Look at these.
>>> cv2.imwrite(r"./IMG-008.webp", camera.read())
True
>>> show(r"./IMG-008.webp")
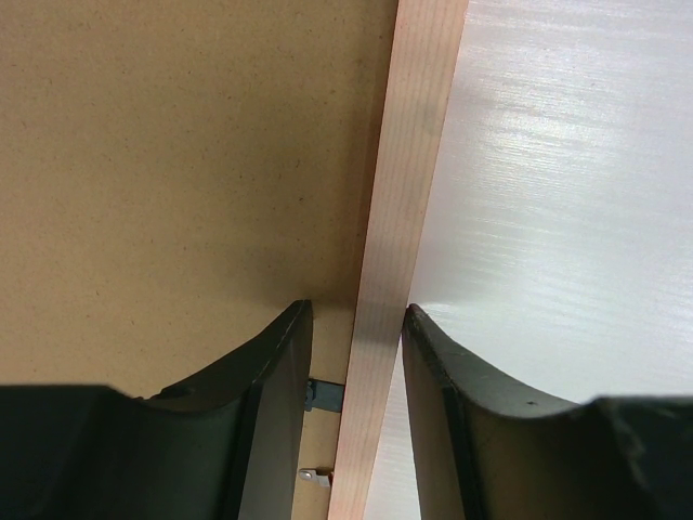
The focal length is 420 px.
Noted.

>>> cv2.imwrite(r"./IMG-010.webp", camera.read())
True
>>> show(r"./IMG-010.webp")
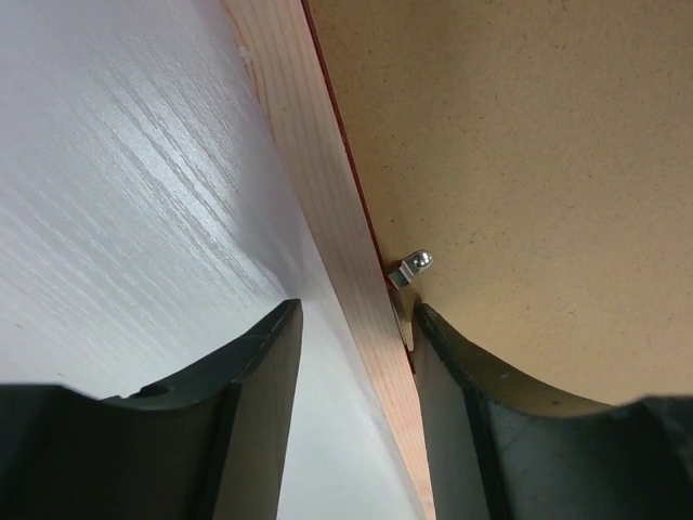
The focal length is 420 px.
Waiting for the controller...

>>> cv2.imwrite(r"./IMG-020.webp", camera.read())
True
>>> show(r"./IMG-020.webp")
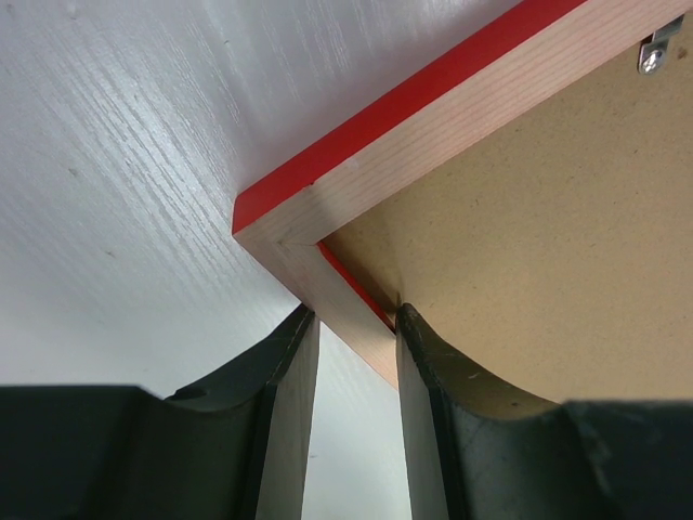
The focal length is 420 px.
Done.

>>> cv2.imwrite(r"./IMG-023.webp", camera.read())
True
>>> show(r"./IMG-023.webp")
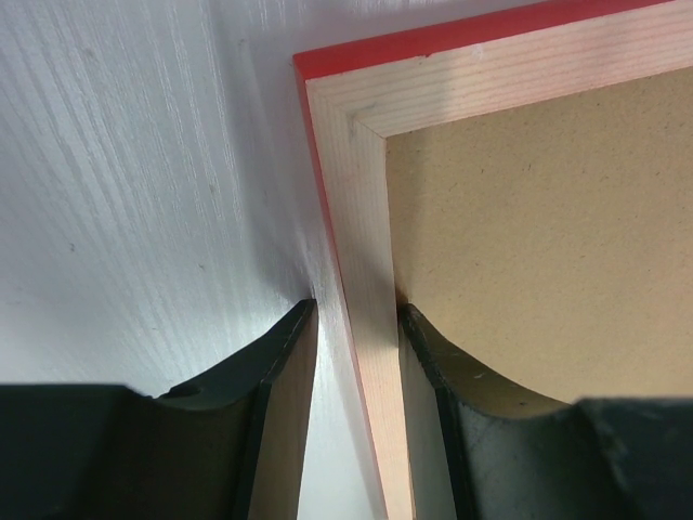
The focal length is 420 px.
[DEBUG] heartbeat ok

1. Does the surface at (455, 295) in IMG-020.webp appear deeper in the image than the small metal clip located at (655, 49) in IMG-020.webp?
Yes.
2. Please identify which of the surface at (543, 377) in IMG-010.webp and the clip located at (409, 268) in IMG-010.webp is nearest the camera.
The clip located at (409, 268) in IMG-010.webp is nearer the lens.
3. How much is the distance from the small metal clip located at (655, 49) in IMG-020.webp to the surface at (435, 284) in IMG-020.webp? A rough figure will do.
About 4 in apart.
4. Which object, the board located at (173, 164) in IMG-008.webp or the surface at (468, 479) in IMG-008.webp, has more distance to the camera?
The board located at (173, 164) in IMG-008.webp sits farther back.
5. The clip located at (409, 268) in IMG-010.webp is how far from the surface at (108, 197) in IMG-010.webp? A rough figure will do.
Somewhere around 4 in.
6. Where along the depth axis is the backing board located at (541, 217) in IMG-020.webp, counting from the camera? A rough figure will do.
Close to 5 in.
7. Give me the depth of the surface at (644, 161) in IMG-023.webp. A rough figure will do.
Somewhere near 5 in.
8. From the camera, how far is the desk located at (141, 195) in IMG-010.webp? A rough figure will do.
Somewhere near 5 in.
